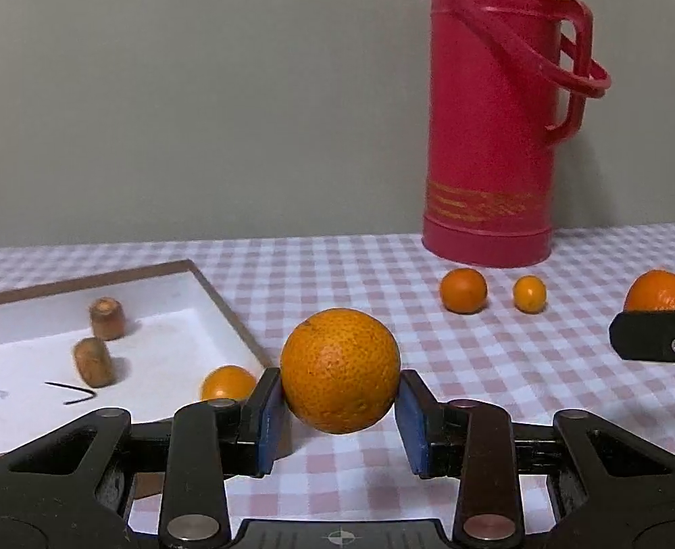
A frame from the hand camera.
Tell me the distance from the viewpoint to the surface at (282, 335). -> 39.5 cm
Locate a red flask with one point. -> (491, 97)
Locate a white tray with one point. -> (5, 388)
